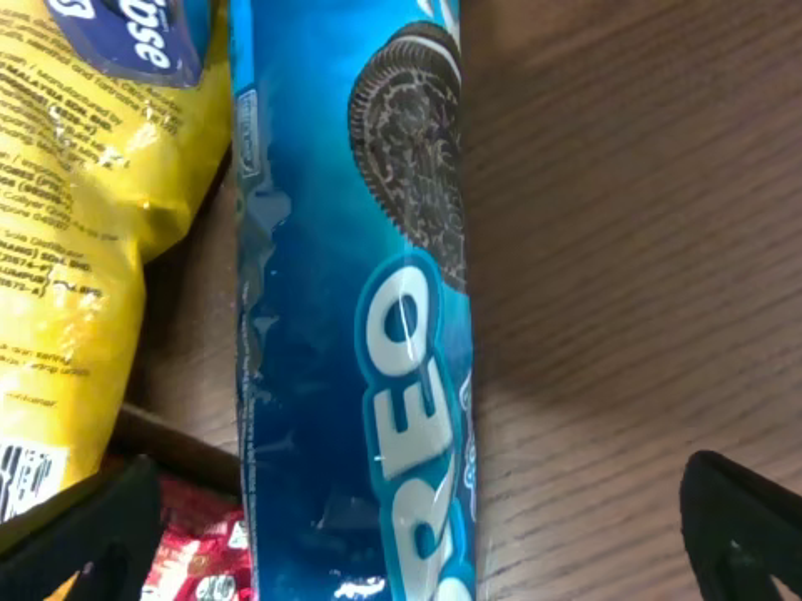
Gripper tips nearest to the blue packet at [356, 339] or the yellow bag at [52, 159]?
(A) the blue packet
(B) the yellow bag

A

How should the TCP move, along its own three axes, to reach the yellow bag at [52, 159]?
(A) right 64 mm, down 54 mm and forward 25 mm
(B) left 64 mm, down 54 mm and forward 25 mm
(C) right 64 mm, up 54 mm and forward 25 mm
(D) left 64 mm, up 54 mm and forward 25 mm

D

